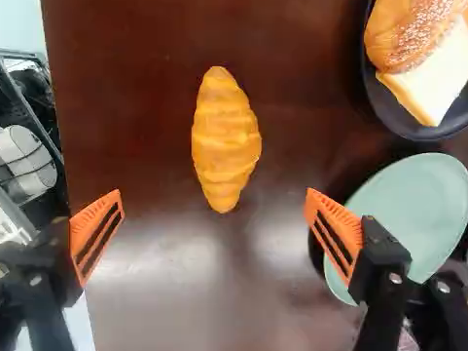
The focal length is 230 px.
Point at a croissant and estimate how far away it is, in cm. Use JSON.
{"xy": [225, 130], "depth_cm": 20.4}
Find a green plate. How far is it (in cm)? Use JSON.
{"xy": [419, 197], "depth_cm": 33.8}
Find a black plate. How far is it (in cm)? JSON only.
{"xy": [467, 109], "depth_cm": 30.0}
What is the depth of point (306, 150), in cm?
27.9
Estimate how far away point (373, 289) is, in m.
0.11
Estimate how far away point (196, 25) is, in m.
0.21
